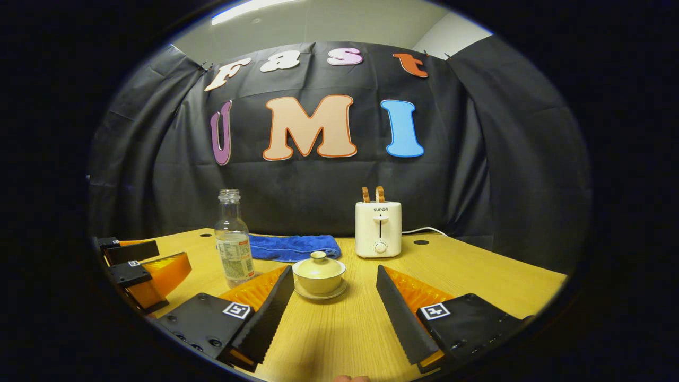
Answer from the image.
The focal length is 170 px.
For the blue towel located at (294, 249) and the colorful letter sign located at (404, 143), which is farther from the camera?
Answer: the colorful letter sign
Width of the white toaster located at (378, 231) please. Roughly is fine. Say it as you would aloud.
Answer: thirteen centimetres
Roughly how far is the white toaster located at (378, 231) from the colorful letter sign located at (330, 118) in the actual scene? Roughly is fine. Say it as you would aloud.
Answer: fifty-four centimetres
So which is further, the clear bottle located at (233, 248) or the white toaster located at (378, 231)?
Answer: the white toaster
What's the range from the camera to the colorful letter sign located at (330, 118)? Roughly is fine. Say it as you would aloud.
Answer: sixty-four centimetres
